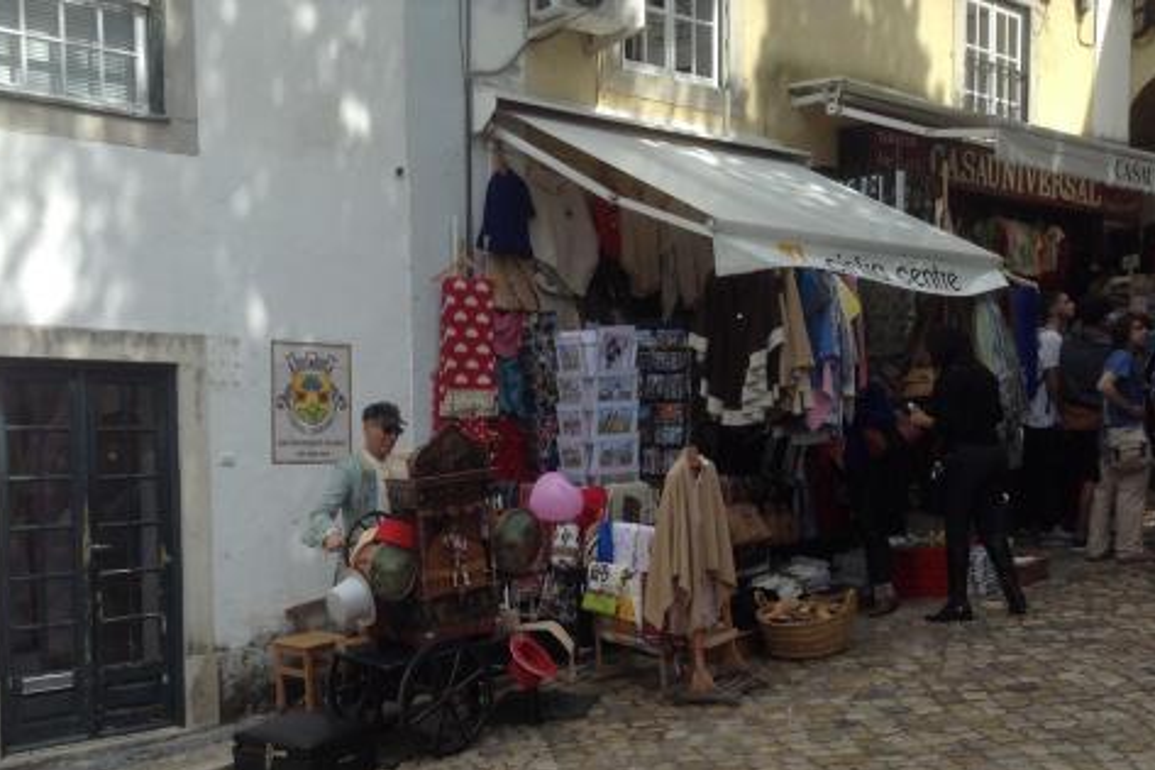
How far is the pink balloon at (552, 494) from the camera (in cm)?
734.8
